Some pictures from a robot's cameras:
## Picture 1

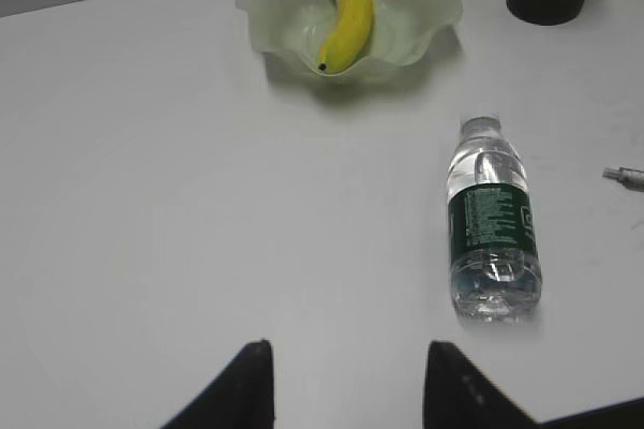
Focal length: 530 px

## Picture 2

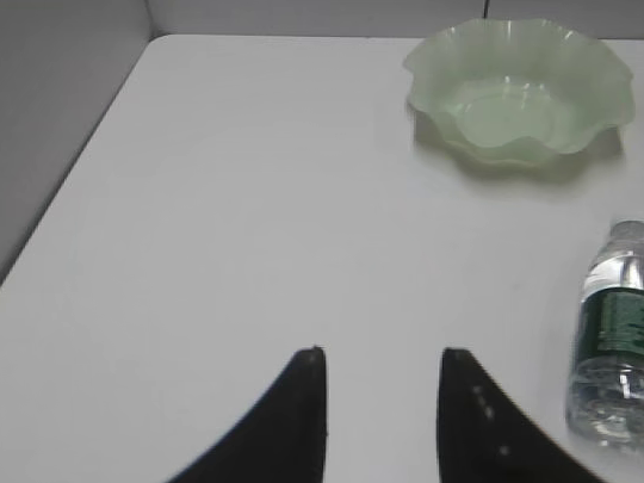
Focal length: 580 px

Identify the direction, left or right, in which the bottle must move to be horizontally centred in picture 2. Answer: left
